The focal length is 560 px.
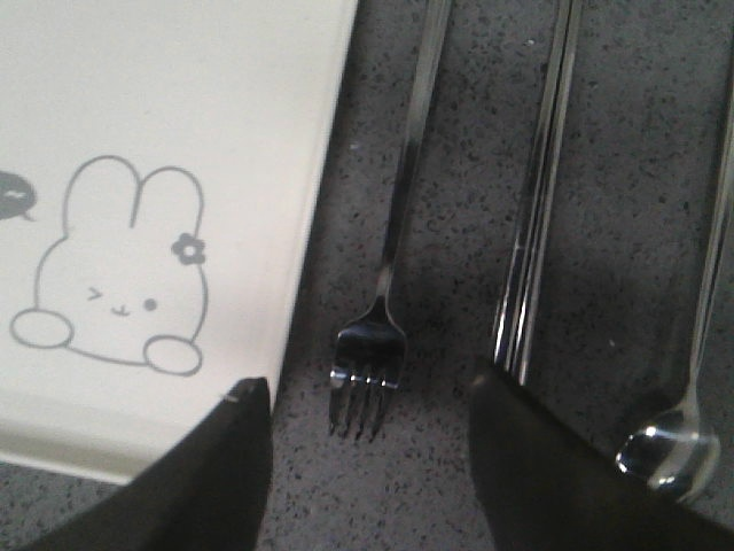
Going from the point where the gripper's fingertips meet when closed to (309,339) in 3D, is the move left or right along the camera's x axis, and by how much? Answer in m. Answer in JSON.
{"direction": "left", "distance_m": 0.023}

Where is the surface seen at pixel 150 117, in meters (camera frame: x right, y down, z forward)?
(-0.075, -0.051, 0.200)

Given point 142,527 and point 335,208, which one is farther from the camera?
point 335,208

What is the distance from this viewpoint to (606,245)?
207 mm

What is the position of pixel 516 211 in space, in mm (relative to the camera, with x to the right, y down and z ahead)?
(56, -18, 207)

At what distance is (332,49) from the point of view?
0.648 ft

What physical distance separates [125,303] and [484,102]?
0.15 meters

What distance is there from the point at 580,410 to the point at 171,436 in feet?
0.49

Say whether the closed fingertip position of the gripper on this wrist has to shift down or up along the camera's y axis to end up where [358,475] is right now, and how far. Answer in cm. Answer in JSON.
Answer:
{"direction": "down", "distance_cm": 4.7}

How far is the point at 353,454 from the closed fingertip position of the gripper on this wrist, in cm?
10.1

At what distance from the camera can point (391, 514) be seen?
211mm

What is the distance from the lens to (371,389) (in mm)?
207

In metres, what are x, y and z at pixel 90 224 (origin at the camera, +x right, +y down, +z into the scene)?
(-0.096, -0.013, 0.201)

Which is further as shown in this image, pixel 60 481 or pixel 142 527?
pixel 60 481

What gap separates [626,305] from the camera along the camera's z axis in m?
0.21

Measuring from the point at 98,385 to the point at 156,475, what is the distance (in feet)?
0.47

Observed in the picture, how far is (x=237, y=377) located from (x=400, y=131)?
106 mm

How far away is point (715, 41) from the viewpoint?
0.20 metres

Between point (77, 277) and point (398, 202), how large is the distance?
0.12m

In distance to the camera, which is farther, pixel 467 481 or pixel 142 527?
pixel 467 481

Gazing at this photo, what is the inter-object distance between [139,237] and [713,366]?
0.21 meters

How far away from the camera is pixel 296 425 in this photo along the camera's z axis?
208mm

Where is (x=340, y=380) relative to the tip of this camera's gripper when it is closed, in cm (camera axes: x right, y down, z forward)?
(-1.2, 1.1, 9.0)

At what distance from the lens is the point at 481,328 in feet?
0.68

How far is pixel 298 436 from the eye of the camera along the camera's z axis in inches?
8.19
